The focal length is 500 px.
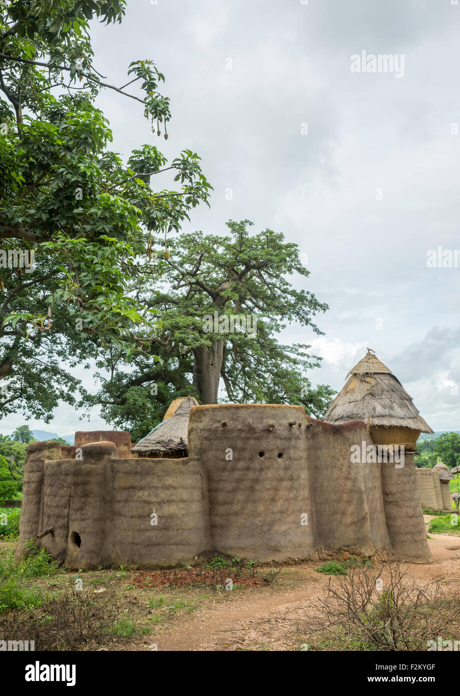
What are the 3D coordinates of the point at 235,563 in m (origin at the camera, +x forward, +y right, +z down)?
(8.32, 0.08, 3.57)

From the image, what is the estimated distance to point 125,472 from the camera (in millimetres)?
8805

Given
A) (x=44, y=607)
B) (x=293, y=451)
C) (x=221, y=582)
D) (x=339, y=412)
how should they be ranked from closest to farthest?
1. (x=44, y=607)
2. (x=221, y=582)
3. (x=293, y=451)
4. (x=339, y=412)

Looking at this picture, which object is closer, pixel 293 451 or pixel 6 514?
pixel 293 451

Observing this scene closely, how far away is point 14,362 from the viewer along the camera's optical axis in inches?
721

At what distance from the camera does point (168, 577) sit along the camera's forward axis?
776 centimetres

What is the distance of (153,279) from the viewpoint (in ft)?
73.6

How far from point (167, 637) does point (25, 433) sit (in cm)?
5633

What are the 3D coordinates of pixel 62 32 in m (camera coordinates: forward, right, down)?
(6.03, -2.01, -3.79)

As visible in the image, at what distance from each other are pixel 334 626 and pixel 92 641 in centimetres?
243

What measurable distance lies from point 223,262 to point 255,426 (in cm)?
1348

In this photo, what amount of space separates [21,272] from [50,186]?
198 centimetres

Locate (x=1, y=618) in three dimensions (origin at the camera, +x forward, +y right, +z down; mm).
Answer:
(5664, -2577, 3042)

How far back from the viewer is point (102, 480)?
8984 millimetres

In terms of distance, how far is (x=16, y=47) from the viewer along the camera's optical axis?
295 inches

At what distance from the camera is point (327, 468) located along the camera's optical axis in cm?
959

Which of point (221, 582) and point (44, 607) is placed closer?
point (44, 607)

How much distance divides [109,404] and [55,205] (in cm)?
1564

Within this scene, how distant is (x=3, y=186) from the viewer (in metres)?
6.90

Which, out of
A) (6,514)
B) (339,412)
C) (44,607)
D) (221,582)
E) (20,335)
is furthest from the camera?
(20,335)

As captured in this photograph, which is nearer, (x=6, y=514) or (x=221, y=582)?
(x=221, y=582)

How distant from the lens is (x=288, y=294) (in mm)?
22938

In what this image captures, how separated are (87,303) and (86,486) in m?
4.69
